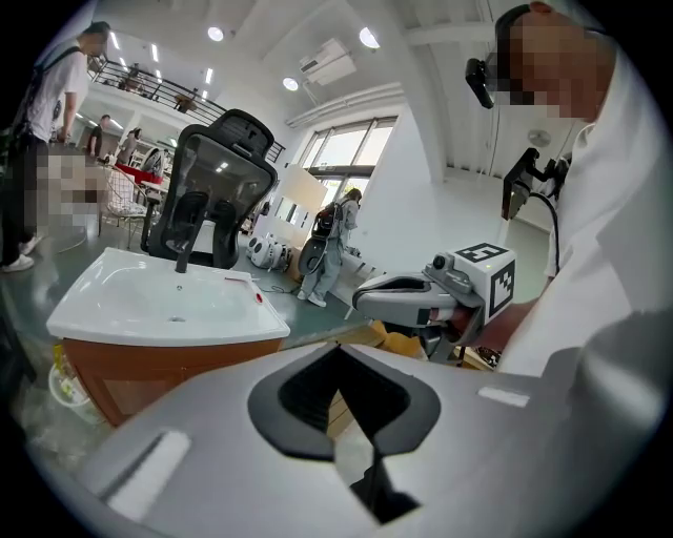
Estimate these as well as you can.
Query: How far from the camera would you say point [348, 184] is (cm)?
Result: approximately 370.6 centimetres
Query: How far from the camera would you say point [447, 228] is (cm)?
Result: approximately 195.7 centimetres
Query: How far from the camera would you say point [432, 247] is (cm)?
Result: approximately 206.4 centimetres
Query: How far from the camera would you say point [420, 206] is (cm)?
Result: approximately 224.1 centimetres
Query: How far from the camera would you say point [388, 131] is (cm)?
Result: approximately 318.7 centimetres
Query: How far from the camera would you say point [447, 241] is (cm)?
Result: approximately 194.5 centimetres
